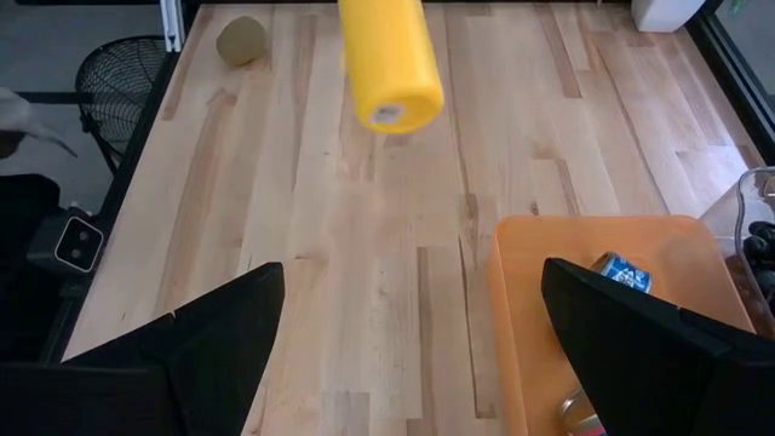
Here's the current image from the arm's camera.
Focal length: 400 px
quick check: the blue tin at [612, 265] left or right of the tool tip right
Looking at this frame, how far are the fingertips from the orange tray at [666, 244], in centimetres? 36
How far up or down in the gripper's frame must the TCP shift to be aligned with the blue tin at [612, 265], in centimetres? down 9
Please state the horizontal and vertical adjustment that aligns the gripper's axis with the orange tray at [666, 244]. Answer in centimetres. right 25 and down 10
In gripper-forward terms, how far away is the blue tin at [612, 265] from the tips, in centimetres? 17
